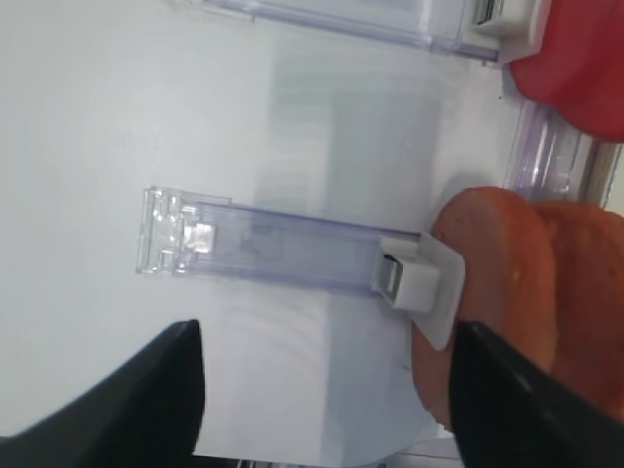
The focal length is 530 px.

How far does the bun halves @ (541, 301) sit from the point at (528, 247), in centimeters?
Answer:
~1.7 cm.
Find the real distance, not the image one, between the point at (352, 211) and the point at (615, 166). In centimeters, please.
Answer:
~12.9 cm.
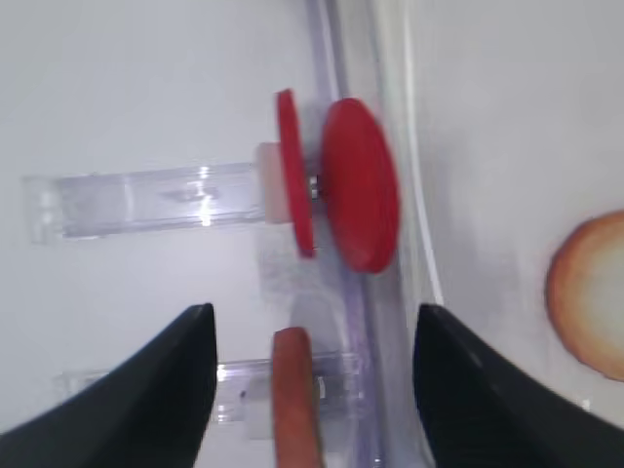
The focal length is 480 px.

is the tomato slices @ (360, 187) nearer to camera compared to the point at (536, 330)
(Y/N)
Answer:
Y.
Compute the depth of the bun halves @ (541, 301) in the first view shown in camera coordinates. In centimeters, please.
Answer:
~16.2 cm.
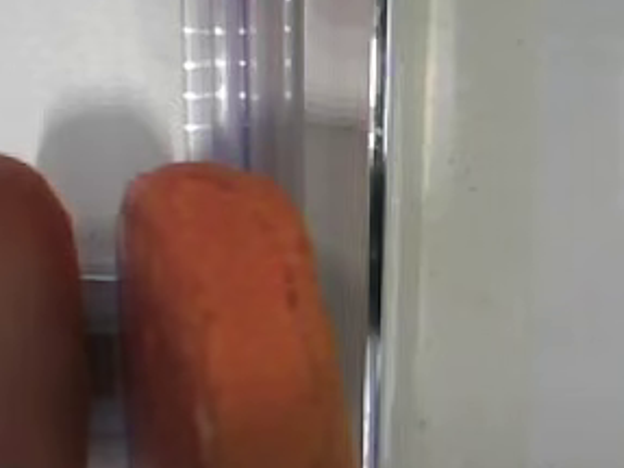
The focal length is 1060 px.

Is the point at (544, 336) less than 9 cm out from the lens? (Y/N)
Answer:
N.
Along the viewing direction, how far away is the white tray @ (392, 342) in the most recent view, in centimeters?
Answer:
~20.4 cm.
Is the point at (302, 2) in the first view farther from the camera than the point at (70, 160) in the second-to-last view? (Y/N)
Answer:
N.
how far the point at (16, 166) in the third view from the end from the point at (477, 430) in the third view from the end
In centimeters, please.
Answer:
~21.6 cm.
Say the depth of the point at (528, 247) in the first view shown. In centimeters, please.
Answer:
~16.7 cm.
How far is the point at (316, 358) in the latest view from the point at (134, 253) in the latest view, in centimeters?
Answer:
~3.9 cm.
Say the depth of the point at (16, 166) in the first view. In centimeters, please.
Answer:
~23.3 cm.
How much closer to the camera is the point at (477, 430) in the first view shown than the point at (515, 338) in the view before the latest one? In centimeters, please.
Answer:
17.4 cm.
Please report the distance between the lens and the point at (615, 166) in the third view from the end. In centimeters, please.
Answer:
~25.3 cm.
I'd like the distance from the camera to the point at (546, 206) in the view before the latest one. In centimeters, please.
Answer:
~27.3 cm.
